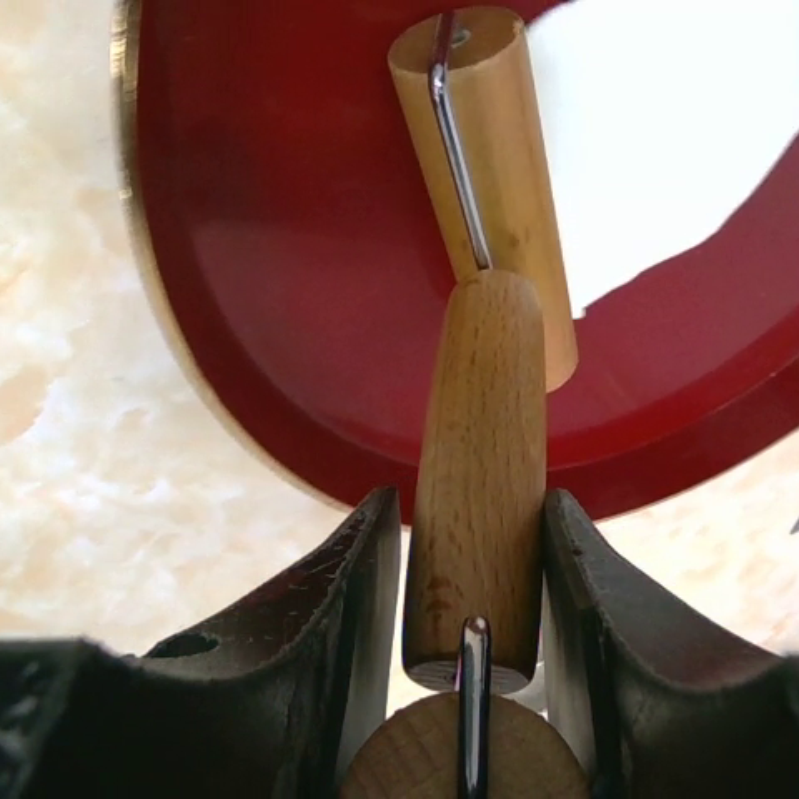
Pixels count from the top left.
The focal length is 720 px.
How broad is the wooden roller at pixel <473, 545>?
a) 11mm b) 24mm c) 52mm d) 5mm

b) 24mm

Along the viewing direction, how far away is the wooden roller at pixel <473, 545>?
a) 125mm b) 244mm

a) 125mm

